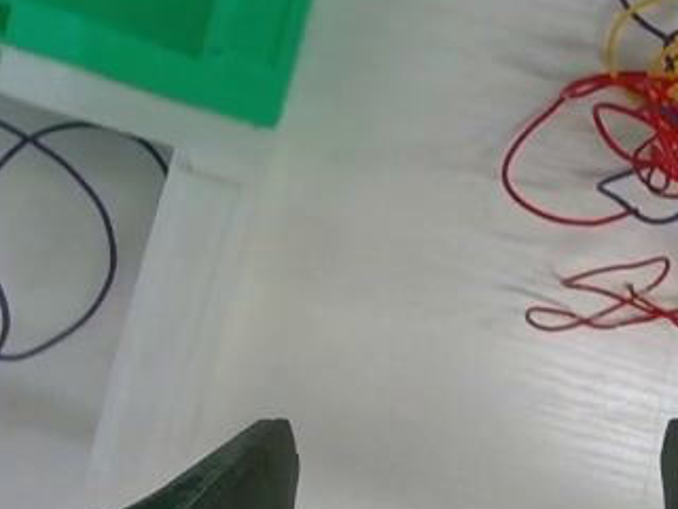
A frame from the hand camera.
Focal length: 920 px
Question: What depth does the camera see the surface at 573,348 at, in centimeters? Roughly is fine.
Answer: 29 centimeters

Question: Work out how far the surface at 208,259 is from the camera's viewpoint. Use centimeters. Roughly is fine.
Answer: 26 centimeters

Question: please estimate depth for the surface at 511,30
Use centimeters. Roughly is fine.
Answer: 29 centimeters

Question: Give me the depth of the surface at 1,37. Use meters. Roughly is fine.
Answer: 0.22 meters

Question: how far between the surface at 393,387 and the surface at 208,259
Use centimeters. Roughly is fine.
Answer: 7 centimeters

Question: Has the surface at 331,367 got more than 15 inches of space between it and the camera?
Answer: no

